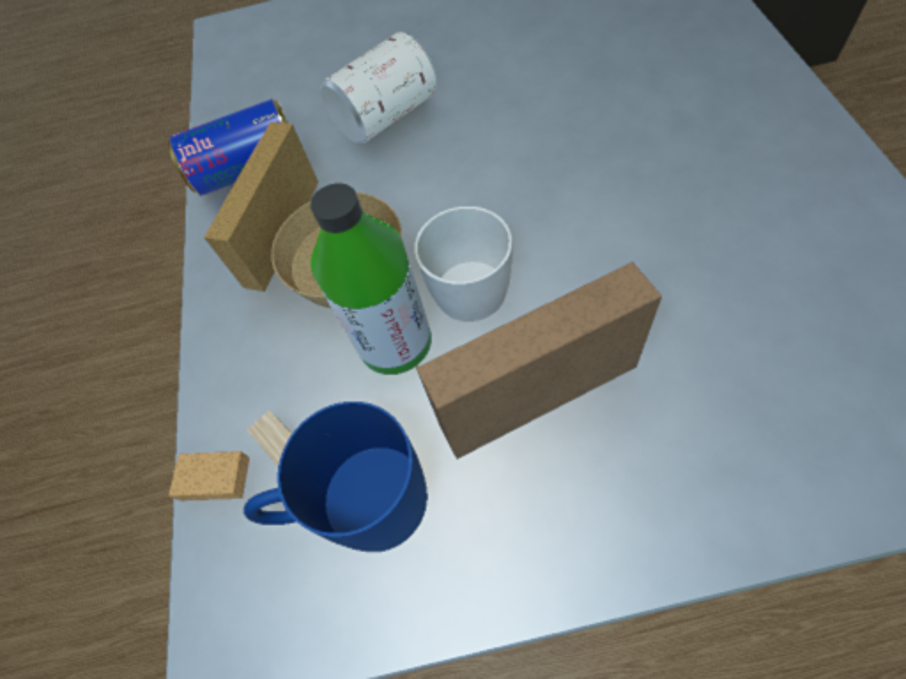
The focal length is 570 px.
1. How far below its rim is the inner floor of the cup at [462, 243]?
~6.7cm
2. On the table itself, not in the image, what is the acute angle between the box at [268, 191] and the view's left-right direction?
~75 degrees
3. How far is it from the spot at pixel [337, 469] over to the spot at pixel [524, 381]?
~17.1cm
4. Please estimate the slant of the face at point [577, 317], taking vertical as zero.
~90 degrees
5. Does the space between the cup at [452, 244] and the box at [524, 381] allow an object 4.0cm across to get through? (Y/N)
Y
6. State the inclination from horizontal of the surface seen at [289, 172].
~90 degrees
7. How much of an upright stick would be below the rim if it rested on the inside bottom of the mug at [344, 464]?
~8.3cm
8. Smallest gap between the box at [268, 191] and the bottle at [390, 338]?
~11.3cm
